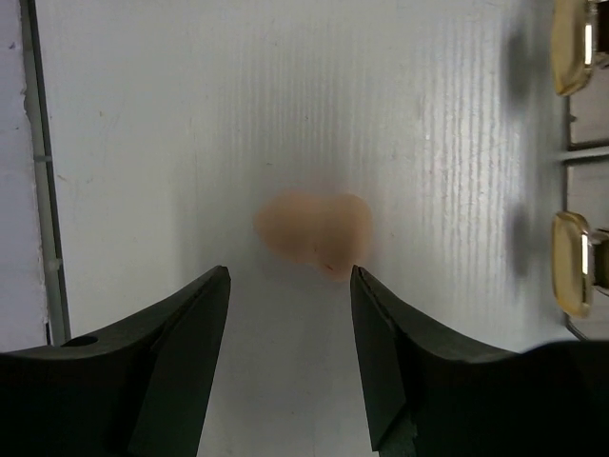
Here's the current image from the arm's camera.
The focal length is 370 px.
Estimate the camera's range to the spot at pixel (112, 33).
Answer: 0.199 m.
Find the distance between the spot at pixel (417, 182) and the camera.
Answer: Roughly 0.177 m.
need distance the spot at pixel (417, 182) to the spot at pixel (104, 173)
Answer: Best guess: 0.172 m.
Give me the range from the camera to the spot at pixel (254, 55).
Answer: Close to 0.184 m.
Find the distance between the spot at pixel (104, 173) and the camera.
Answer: Roughly 0.211 m.
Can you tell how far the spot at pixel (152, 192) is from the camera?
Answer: It's about 0.206 m away.
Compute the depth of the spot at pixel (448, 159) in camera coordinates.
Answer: I'd estimate 0.173 m.
